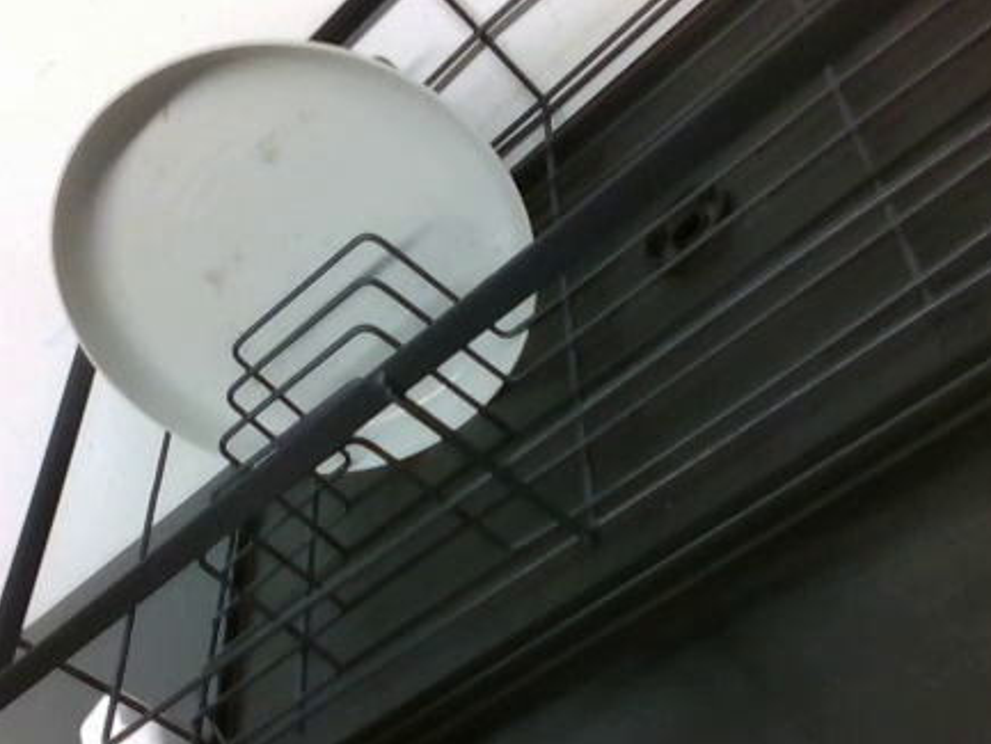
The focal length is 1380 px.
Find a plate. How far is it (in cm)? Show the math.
Position in the image: (257, 165)
Edge pixels: (90, 355), (424, 91)
Span in pixels = sqrt((424 - 90)^2 + (355 - 91)^2) = 426 px
True span ≈ 17.4 cm
Distance from the camera = focal length * true span / span in pixels = 1380 * 17.4 / 426 = 56.4 cm
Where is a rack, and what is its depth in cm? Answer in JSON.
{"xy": [836, 200], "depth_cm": 48.6}
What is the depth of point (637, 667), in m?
0.443
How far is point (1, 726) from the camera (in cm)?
78.3
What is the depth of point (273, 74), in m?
0.492
